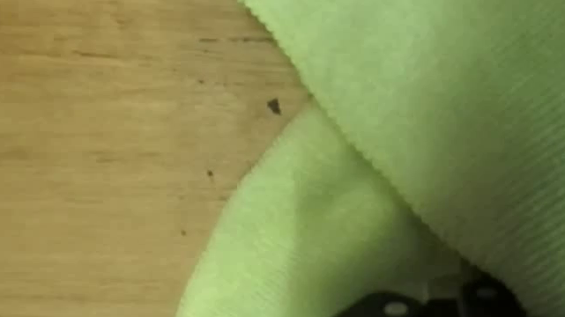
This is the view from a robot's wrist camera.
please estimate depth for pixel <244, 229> 18 cm
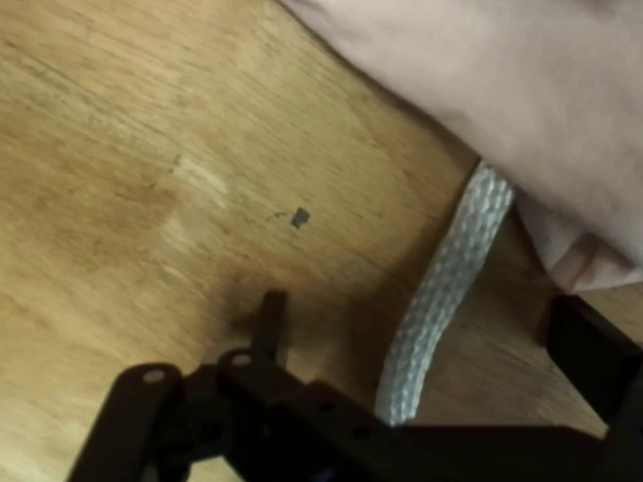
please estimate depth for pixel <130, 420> 9 cm
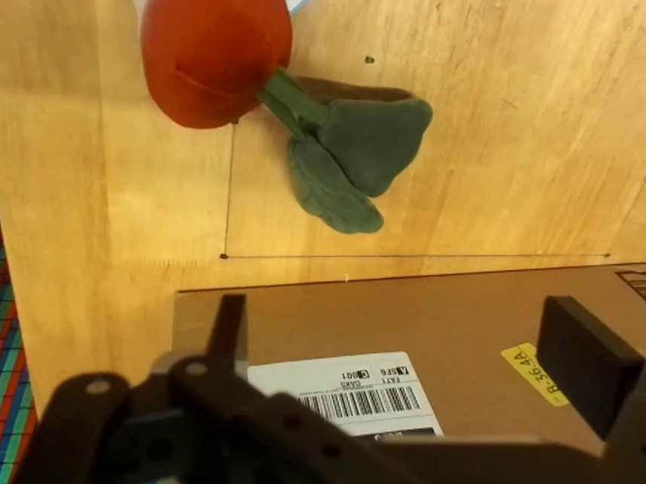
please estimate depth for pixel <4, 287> 96 cm
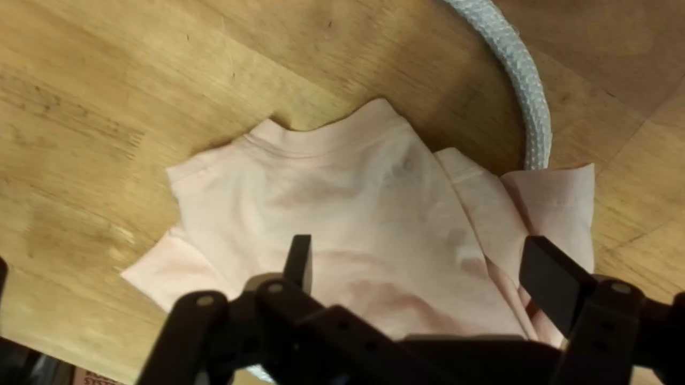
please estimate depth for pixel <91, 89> 24 cm
